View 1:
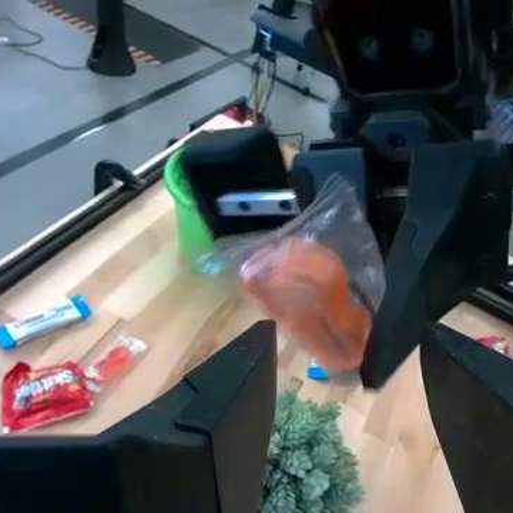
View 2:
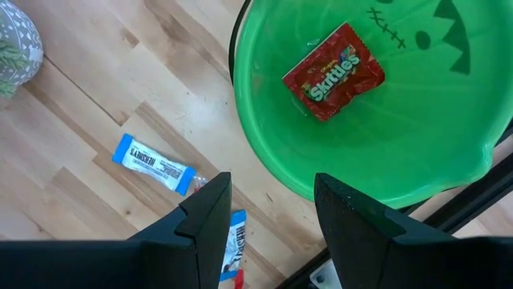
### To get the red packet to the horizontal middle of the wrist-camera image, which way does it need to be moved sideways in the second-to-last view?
Right

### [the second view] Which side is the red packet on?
Right

